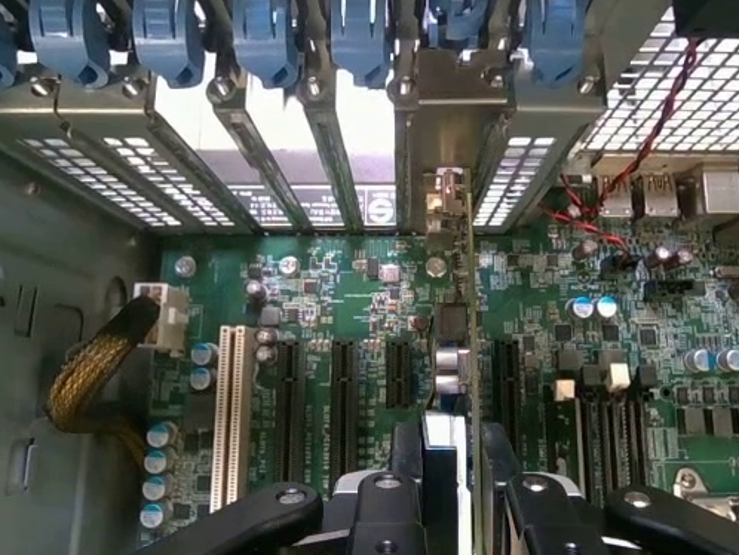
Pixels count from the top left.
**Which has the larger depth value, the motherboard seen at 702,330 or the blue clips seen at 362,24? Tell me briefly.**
Looks like the motherboard.

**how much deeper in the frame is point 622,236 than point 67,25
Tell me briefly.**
10.9 centimeters, approximately.

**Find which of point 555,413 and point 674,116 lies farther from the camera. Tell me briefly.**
I think point 555,413.

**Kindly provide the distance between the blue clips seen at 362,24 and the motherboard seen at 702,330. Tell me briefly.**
I'd say 18.4 centimeters.

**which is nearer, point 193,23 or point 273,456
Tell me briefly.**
Point 193,23, I think.

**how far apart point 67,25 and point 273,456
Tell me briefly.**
Straight line: 15.7 centimeters.

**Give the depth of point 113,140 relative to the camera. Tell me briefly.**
14.7 centimeters or so.

